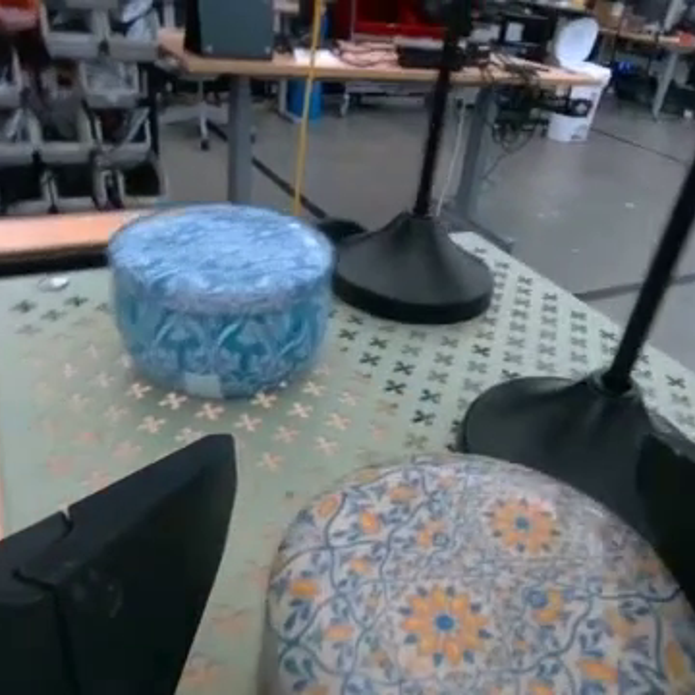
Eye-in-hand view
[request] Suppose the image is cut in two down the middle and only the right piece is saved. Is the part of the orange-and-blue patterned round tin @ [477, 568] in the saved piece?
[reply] yes
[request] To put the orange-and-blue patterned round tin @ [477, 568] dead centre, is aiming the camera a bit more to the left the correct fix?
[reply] no
